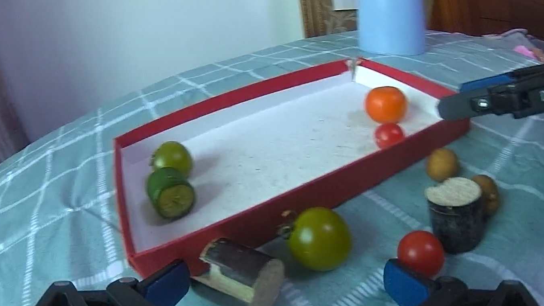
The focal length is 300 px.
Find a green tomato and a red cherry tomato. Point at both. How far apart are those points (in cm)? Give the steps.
Green tomato: pixel (319, 242), depth ≈ 14.8 cm
Red cherry tomato: pixel (420, 249), depth ≈ 13.4 cm
Gap in the image plane ≈ 4.9 cm
Depth gap = 14.8 − 13.4 = 1.4 cm
Total distance = √(gap in the image plane² + depth gap²) = √(4.9² + 1.4²) = 5.1 cm
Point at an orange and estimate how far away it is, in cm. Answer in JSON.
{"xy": [386, 104], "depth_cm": 27.1}
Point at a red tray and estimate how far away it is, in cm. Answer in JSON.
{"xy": [288, 142], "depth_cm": 27.4}
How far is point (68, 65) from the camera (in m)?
0.84
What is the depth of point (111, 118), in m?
0.42
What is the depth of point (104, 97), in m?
0.96
